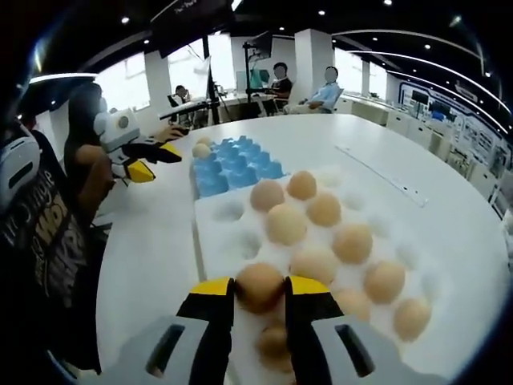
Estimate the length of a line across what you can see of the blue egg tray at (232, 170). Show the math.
Physical size ≈ 14.4 cm
Edges: (195, 173), (269, 153)
Size in pixels = √((269 − 195)² + (173 − 153)²) = 77 px
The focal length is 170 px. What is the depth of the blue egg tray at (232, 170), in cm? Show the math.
Distance = focal length × physical size ÷ size in pixels = 170 × 14.4 ÷ 77 = 31.8 cm
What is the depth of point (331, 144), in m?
0.445
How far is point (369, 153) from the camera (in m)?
0.402
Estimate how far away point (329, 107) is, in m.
1.783
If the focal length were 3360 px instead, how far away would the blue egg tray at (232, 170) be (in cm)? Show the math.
Distance = focal length × physical size ÷ size in pixels = 3360 × 14.4 ÷ 77 = 628.4 cm
